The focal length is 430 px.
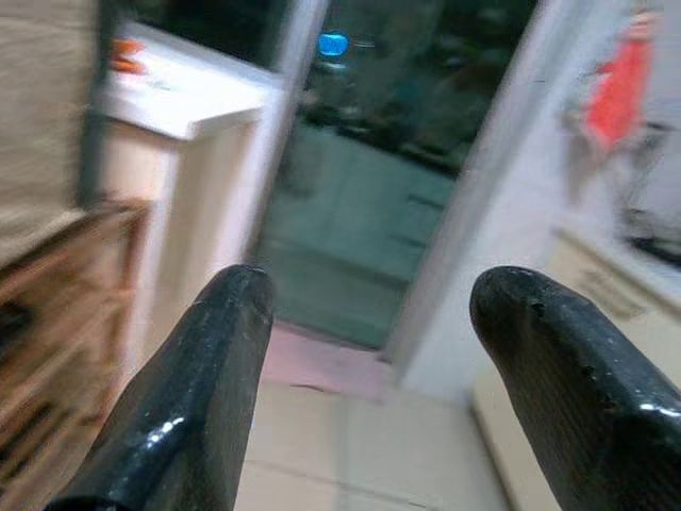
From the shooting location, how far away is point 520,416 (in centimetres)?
8.4

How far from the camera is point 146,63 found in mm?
1044

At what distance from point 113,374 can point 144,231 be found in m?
0.311

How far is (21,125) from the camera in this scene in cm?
40.5

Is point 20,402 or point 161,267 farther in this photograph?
point 161,267

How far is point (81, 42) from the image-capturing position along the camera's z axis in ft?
1.490

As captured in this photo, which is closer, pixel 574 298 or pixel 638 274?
pixel 574 298

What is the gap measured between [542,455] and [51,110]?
1.714ft

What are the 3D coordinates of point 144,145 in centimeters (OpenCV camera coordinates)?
(-31.9, -17.7, 71.2)

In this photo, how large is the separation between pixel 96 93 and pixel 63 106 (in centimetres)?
6.9

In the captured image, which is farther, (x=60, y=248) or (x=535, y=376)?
(x=60, y=248)

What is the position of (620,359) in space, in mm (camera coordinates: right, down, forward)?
(42, 16, 63)

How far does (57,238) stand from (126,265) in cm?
25.7

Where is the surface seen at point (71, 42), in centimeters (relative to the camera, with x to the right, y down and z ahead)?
(-26.9, -21.4, 43.8)

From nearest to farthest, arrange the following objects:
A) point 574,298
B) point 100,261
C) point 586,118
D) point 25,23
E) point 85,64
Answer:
1. point 574,298
2. point 25,23
3. point 85,64
4. point 100,261
5. point 586,118

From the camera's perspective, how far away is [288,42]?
113.1 centimetres

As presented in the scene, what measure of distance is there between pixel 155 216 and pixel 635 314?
98.2cm

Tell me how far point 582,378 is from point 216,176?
100.2 centimetres

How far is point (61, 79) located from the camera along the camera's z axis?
0.439 m

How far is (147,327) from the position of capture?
0.876 meters

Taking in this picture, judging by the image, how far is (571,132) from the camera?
43.12 inches

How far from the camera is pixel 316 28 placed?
1171 mm

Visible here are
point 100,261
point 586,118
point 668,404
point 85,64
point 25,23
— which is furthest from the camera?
point 586,118
